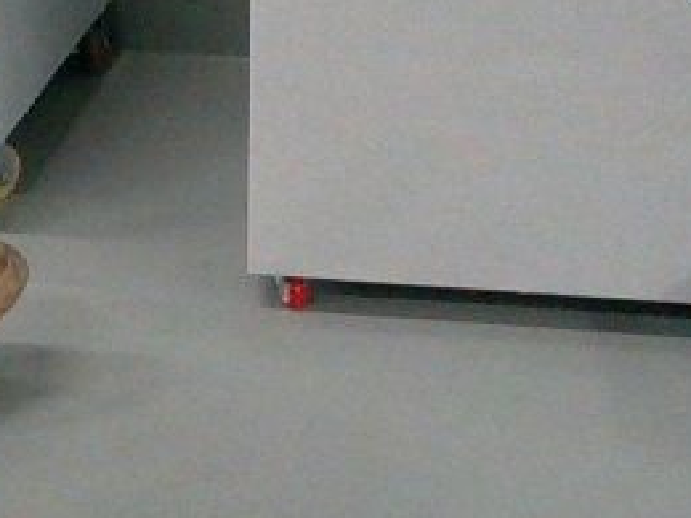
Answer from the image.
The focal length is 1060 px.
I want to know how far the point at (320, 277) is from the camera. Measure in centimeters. 93.3 centimeters
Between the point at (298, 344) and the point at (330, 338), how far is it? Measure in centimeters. 2.8 centimeters
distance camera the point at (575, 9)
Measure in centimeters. 79.5 centimeters
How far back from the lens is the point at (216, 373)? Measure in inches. 34.5 inches
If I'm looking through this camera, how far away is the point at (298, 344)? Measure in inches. 35.6 inches
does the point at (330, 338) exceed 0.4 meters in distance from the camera Yes
